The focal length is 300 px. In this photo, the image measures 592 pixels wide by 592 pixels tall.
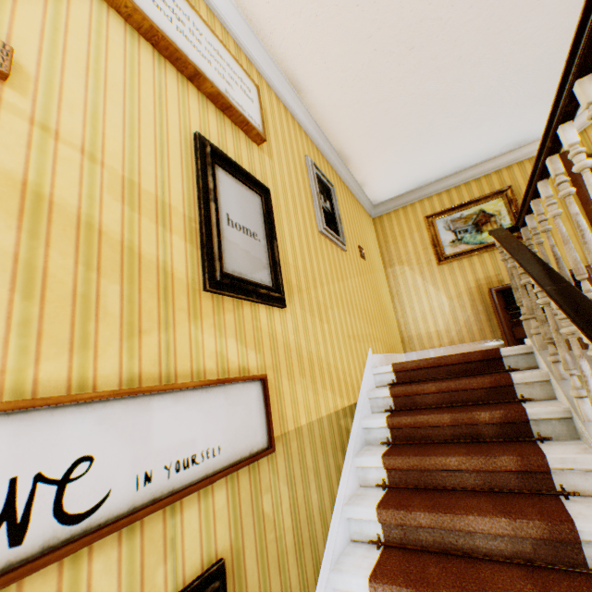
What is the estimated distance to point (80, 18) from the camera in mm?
1326

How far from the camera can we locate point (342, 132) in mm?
4160

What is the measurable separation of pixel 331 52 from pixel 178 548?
4099 mm

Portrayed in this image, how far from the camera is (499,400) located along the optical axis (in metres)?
2.62

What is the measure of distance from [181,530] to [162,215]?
1.33 m

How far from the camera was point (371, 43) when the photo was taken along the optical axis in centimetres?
307

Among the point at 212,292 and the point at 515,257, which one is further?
the point at 515,257

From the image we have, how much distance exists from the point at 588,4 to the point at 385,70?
2639 millimetres

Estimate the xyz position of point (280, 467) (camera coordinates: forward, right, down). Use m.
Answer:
(1.70, -0.09, 0.99)

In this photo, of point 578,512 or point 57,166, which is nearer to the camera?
point 57,166

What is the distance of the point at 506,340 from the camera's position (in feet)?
14.1

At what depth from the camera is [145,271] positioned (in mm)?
1277

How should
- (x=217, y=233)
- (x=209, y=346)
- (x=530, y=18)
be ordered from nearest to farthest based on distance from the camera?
(x=209, y=346)
(x=217, y=233)
(x=530, y=18)

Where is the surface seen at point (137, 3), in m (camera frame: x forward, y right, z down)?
(1.53, -0.82, -1.52)

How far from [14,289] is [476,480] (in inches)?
109

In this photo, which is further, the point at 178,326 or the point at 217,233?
the point at 217,233

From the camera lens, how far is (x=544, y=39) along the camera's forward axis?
329 cm

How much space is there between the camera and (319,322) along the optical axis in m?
2.67

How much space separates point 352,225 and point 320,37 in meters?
2.35

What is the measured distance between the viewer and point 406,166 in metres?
5.07

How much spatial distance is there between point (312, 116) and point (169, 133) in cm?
273

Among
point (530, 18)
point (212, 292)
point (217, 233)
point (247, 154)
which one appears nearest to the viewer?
point (212, 292)

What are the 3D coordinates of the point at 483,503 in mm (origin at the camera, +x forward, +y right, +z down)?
(1876, 1187, 1316)
